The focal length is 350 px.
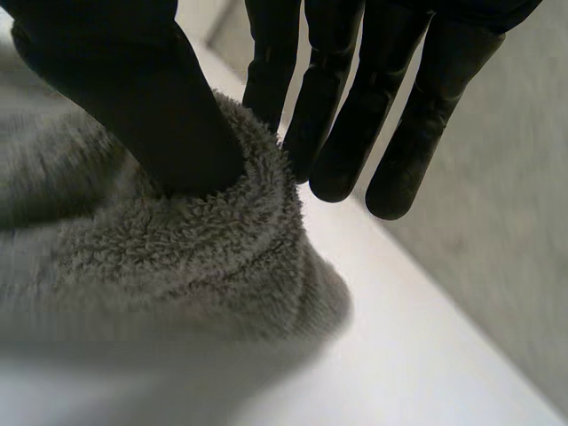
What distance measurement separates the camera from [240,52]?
2.839ft

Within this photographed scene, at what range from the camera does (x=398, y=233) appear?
0.638 m

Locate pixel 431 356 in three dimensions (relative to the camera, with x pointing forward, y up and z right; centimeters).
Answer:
(44.8, -18.9, 19.5)

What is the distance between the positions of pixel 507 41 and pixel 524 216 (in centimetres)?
27.6

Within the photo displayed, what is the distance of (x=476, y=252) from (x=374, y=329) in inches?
10.29

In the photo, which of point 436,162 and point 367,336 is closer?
point 367,336

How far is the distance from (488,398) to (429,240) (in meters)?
0.250

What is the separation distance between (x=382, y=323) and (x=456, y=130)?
0.353 m

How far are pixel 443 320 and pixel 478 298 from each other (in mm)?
88

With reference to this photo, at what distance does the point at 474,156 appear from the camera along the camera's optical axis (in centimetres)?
56.7

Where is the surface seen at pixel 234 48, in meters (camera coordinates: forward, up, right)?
(0.876, 0.407, -0.116)

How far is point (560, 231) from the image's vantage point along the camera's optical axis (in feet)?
1.647

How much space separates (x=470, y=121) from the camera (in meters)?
0.571

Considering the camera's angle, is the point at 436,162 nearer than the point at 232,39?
Yes

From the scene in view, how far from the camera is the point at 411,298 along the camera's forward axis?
51.8 cm

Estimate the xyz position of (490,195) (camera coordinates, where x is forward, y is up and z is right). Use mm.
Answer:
(554, 23, 334)

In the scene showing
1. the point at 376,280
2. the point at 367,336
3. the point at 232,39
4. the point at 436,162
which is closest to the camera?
the point at 367,336

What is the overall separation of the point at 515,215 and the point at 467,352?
0.726 feet

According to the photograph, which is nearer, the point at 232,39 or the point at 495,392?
the point at 495,392

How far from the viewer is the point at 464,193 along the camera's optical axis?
57.5 centimetres

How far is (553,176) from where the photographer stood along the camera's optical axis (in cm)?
50.7

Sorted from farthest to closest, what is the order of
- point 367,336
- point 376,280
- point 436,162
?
point 436,162 > point 376,280 > point 367,336

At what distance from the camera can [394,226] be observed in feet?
2.110
